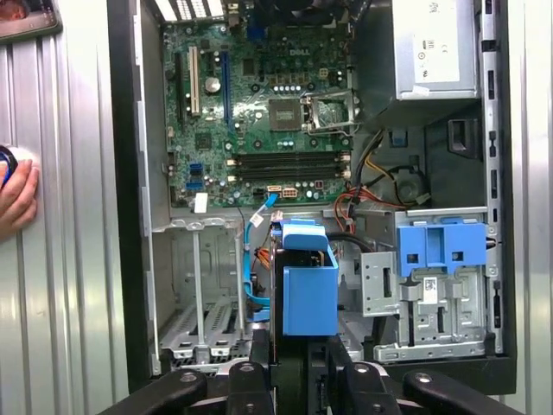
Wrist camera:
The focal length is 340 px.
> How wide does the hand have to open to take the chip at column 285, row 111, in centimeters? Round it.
About 4 cm.
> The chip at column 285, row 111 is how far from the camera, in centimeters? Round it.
Depth: 45 cm.
